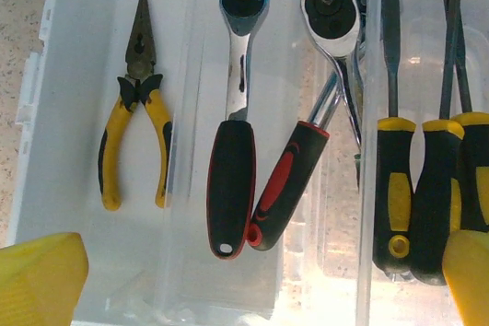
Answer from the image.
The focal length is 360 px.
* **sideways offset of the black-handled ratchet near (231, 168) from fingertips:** 1.5 cm to the left
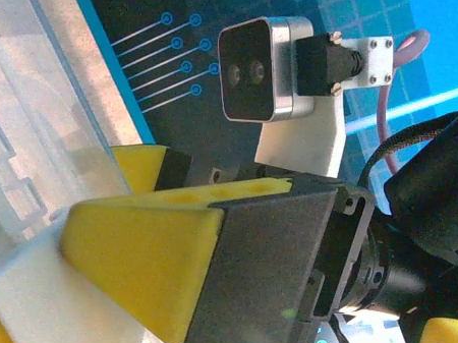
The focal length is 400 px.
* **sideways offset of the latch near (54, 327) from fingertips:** 4.0 cm to the left
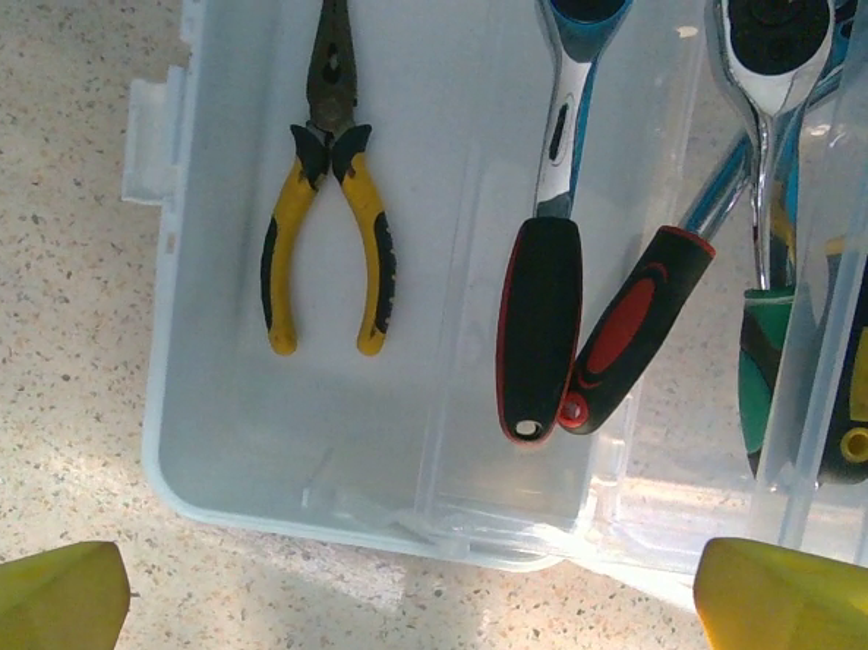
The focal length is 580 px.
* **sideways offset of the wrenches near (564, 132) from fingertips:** 4.5 cm to the right
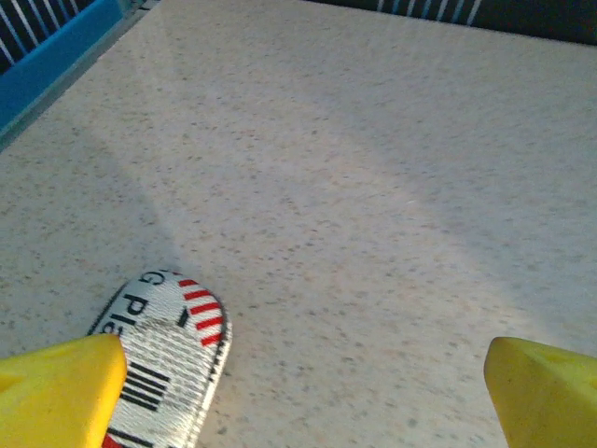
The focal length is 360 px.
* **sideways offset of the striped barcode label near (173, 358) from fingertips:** 5.7 cm to the left
